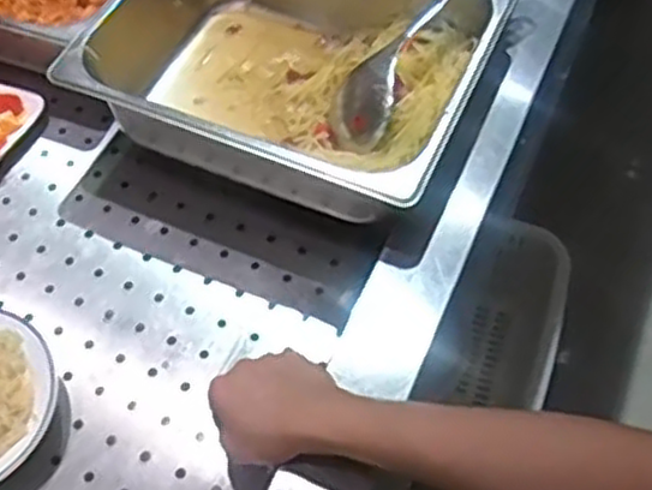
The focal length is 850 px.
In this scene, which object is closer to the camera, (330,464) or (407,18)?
(330,464)

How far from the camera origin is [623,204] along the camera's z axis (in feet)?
5.711

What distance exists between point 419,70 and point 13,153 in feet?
1.265

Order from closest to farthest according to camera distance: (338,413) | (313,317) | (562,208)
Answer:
(338,413)
(313,317)
(562,208)

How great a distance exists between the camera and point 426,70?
750 mm

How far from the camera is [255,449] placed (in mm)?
533

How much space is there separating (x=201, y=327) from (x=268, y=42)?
30.5 centimetres

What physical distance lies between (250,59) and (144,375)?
1.095 ft

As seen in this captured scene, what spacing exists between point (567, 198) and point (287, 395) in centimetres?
128.9

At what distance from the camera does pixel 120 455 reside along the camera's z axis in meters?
0.632

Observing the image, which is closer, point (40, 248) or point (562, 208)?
point (40, 248)

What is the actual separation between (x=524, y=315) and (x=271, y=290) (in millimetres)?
499

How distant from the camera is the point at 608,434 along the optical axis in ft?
1.427

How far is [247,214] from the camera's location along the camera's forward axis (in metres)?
0.745

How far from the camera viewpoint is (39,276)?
713 millimetres

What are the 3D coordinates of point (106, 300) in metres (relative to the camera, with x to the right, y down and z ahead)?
(-0.184, 0.046, 0.705)

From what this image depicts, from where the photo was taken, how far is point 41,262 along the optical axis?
2.364ft

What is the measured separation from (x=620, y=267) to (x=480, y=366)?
75.6 cm

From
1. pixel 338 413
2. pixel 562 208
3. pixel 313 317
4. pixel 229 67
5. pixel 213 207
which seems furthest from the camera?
pixel 562 208

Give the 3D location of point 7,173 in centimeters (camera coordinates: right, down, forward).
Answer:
(-29.8, -6.7, 77.9)

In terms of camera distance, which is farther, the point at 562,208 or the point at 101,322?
the point at 562,208

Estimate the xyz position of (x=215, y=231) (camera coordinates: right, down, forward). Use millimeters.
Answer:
(-97, -12, 736)

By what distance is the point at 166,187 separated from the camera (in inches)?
30.10
